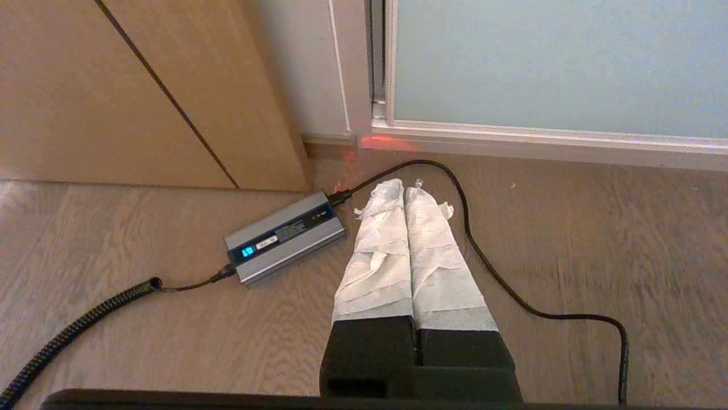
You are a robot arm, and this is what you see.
I need the length of the small silver box located at (266,246). Use cm. Tell me briefly.
It comes to about 22.5 cm.
Any idea how wide the small silver box located at (266,246) is, in cm? Tell me briefly.
11.0 cm, roughly.
